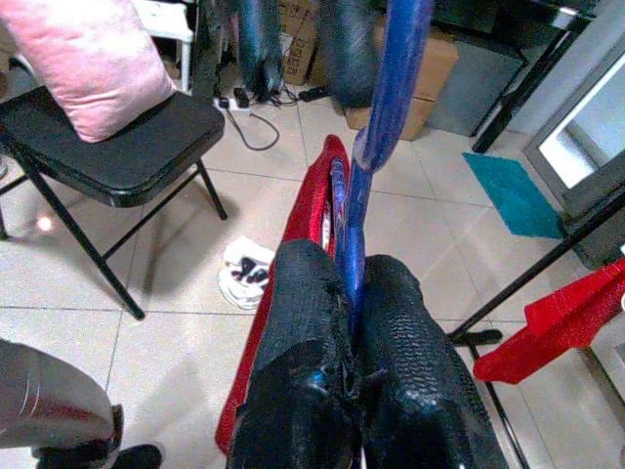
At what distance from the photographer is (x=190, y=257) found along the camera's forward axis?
1070mm

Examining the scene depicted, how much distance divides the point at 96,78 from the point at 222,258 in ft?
1.724

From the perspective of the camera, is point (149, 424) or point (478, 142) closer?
point (149, 424)

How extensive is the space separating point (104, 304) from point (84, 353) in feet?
0.395

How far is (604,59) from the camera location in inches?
56.09

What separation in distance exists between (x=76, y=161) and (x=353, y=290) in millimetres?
834

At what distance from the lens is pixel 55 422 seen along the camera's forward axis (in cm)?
38.7

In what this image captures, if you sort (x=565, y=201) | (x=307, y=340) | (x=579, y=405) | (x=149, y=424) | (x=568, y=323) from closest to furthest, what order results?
(x=307, y=340), (x=568, y=323), (x=149, y=424), (x=579, y=405), (x=565, y=201)

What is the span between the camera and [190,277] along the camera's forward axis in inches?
40.53

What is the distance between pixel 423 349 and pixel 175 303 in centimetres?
99.4

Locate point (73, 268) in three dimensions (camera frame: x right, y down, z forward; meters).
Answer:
(-0.589, 0.097, 0.987)

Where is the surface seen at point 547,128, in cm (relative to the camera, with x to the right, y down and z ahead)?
(94.2, -39.9, 155.5)

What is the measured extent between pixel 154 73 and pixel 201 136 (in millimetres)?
155

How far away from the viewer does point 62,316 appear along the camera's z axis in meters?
0.905

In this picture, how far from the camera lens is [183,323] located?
0.946 metres

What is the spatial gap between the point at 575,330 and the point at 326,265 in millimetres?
742

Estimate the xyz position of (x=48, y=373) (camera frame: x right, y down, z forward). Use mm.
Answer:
(-255, 141, 387)

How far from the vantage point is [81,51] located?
70.0cm

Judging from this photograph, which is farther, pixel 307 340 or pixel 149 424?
pixel 149 424

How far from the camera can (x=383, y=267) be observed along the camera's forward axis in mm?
82

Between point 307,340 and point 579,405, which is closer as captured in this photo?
point 307,340

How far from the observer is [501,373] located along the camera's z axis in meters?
0.853

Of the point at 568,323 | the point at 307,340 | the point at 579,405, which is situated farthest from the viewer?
the point at 579,405
